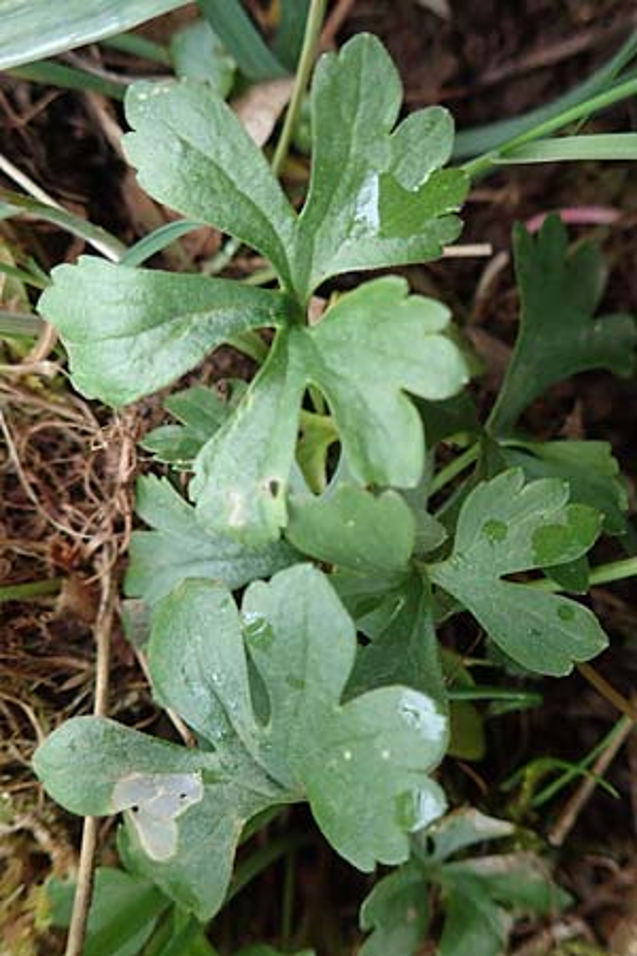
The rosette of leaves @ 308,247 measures 5.7 cm across.
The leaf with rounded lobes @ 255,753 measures 5.8 cm across.
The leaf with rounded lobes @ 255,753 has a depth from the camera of 27.8 cm.
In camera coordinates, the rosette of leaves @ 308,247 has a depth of 27.5 cm.
